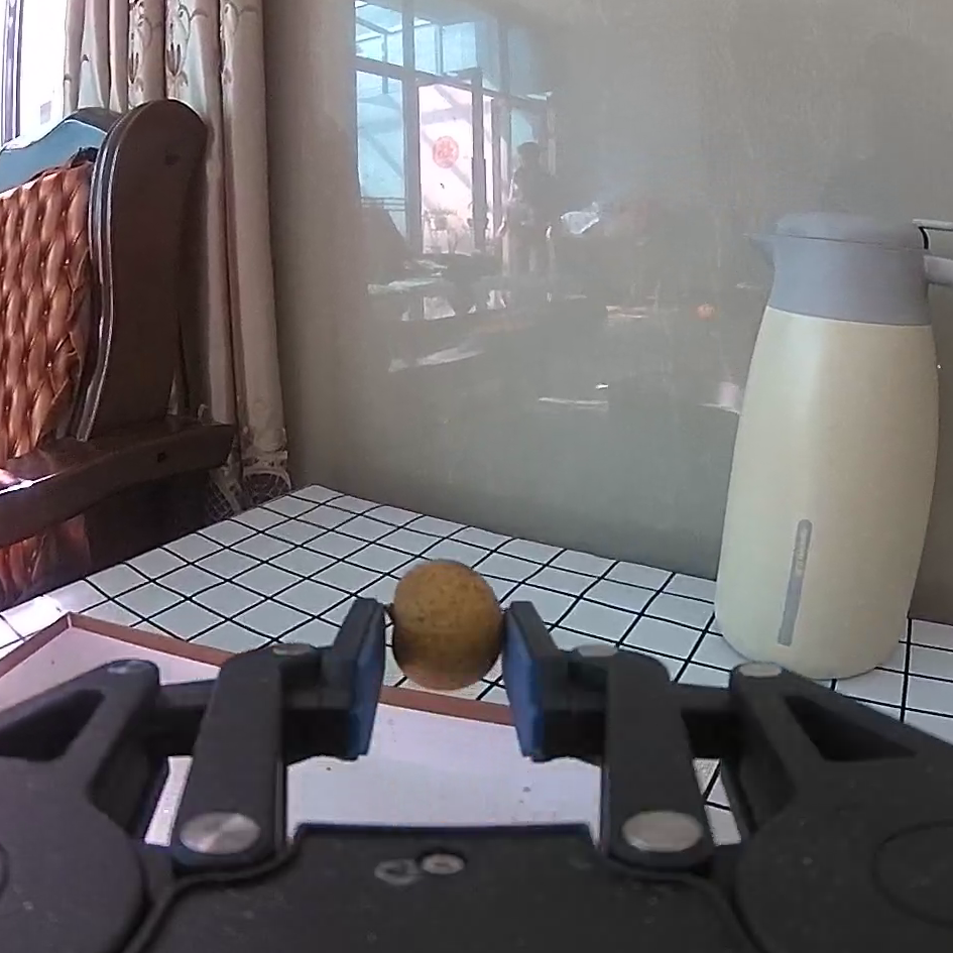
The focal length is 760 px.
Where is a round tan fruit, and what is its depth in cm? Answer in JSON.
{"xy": [446, 620], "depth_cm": 12.7}
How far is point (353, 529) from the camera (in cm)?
65.0
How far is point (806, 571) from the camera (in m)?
0.39
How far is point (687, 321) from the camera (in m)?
0.54
